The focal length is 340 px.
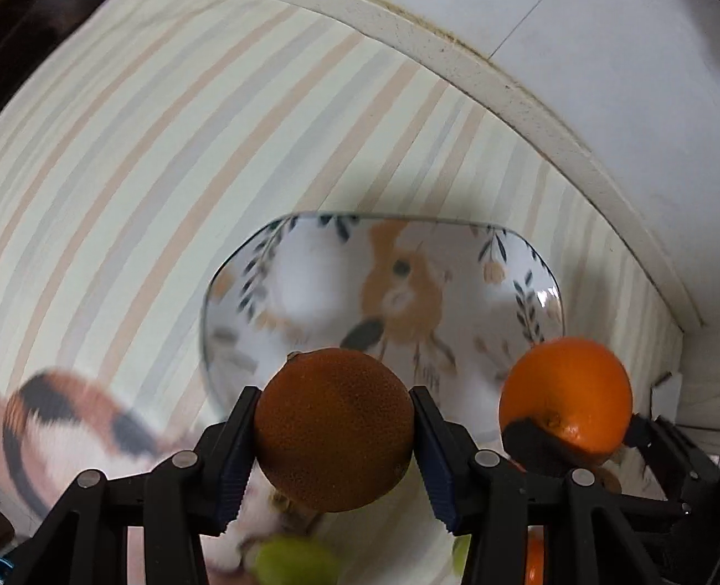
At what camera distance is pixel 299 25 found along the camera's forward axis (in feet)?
0.855

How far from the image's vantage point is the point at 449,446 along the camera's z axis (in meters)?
0.085

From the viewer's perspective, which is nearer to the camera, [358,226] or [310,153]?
[358,226]

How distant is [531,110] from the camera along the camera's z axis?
0.907ft

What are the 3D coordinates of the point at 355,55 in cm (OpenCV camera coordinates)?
(0.0, -23.0, 27.0)

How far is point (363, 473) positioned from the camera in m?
0.091

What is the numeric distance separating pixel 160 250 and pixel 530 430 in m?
0.238

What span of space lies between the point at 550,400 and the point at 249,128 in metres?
0.261

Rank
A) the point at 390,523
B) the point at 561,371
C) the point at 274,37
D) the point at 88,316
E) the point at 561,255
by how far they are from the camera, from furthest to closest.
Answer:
1. the point at 561,255
2. the point at 274,37
3. the point at 390,523
4. the point at 88,316
5. the point at 561,371

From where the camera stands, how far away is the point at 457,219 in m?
0.270

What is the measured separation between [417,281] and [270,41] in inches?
10.33

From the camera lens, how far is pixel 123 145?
0.669ft

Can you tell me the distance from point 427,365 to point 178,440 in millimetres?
183

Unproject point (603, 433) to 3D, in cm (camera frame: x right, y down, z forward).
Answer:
(9.0, 5.0, 9.3)

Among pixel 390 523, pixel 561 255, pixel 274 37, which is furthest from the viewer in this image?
pixel 561 255

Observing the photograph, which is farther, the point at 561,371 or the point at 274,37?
the point at 274,37

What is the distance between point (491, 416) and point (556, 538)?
0.194 meters

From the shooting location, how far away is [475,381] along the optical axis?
0.246 m

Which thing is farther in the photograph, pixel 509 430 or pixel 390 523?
pixel 390 523

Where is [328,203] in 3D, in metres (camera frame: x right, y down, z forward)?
(-0.022, -0.065, 0.242)

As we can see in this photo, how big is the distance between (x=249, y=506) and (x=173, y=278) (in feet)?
0.557

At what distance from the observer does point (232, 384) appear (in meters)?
0.188

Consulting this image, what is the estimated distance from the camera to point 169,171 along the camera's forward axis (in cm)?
21.3
